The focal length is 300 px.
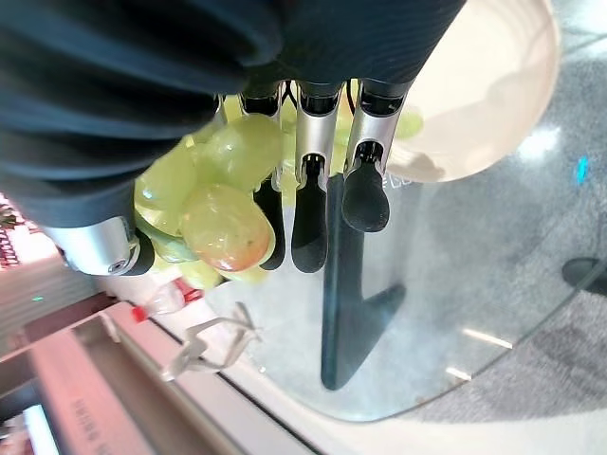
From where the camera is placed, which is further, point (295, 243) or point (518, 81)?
point (518, 81)

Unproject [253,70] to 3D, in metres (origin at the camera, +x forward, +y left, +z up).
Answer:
(0.081, 0.010, 0.046)

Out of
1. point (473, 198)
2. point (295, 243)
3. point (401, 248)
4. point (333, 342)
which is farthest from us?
point (401, 248)

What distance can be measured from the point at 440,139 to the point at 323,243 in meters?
0.264

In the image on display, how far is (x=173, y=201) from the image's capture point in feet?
0.323

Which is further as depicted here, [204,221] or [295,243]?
[295,243]

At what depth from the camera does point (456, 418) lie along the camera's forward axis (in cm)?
90.2

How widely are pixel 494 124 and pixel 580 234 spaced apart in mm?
487

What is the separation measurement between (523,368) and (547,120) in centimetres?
56.5

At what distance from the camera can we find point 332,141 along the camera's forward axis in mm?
132

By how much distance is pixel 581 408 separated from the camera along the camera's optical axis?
0.672 m

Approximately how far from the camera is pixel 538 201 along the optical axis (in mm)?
608

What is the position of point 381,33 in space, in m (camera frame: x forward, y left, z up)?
(0.069, -0.021, 0.048)

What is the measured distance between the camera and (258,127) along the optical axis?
0.109 m

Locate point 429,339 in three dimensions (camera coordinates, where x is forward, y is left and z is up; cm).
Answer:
(87.6, -40.4, -28.3)

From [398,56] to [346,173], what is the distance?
0.157 feet

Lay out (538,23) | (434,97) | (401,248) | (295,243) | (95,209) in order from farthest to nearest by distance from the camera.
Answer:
(401,248) → (434,97) → (538,23) → (295,243) → (95,209)

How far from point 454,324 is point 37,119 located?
93.5 cm

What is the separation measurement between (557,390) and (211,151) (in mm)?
955

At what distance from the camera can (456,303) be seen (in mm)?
790

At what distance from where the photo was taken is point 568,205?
0.578 metres

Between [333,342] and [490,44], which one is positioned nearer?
[490,44]

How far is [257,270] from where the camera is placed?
0.152 metres
